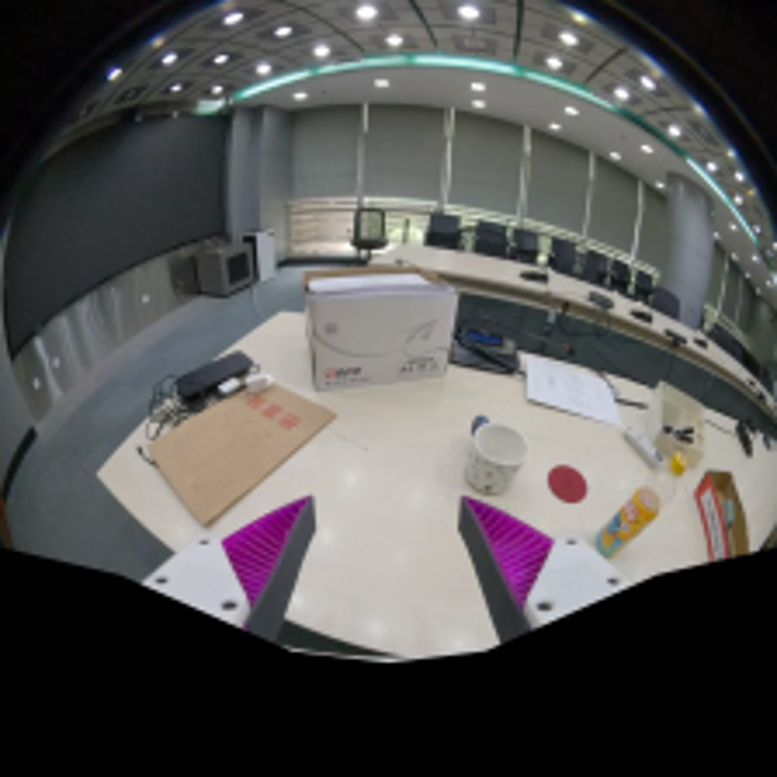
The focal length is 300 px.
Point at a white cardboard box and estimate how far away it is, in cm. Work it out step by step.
Position in the image: (376, 331)
Opposite edges: (306, 333), (452, 333)
Size in pixels = 452 - 306 = 146 px
Real size ~ 32.1 cm
Depth = focal length * real size / size in pixels = 300 * 32.1 / 146 = 66.0 cm
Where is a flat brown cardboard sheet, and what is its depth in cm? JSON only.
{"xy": [237, 449], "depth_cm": 51.3}
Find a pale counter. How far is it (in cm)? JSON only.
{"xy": [383, 487], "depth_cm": 48.0}
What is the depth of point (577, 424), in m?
0.627
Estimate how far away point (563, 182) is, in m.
3.695
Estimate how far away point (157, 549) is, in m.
1.086
